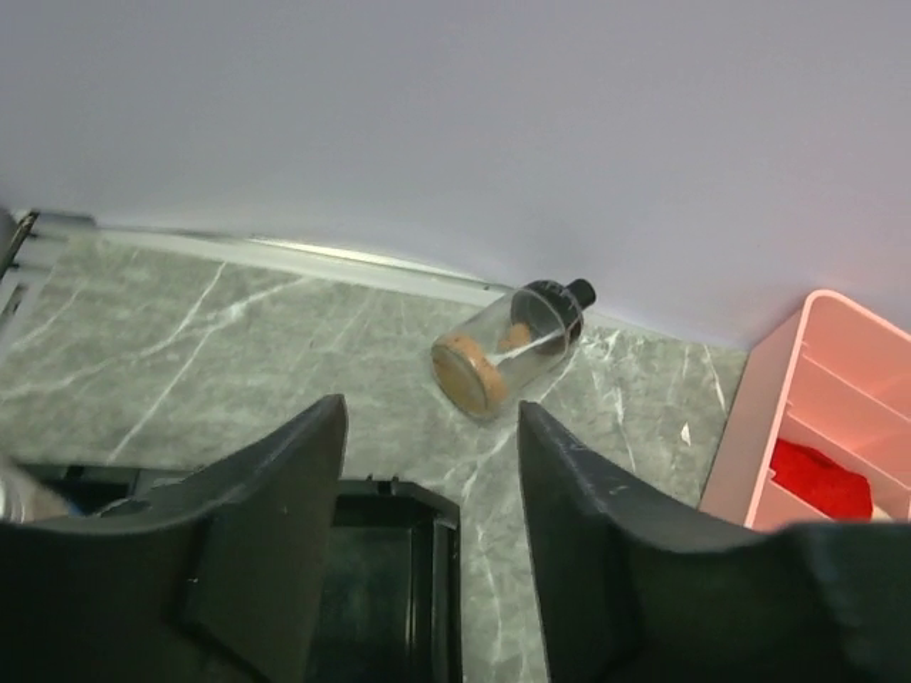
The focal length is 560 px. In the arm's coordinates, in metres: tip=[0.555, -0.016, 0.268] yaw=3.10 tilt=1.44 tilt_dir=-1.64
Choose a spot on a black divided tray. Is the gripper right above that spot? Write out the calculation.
Black divided tray: pixel (390, 625)
Where the gripper would land: (361, 570)
Error right in the picture ≈ 0.020 m
Error up in the picture ≈ -0.030 m
Picture right, in the arm's axes = (cos(yaw), sin(yaw)) = (cos(3.10), sin(3.10)) = (-0.999, 0.042)
Picture up, in the arm's axes = (-sin(yaw), cos(yaw)) = (-0.042, -0.999)
Move = error right · picture right + error up · picture up = 0.020 · (-0.999, 0.042) + (-0.030) · (-0.042, -0.999) = (-0.019, 0.031) m
New position = tip + move = (0.555, -0.016) + (-0.019, 0.031) = (0.536, 0.015) m
Length of the move = √((-0.019)² + 0.031²) = 0.036 m
Lined up (within 0.02 m)? 0.036 ≥ 0.02, so no
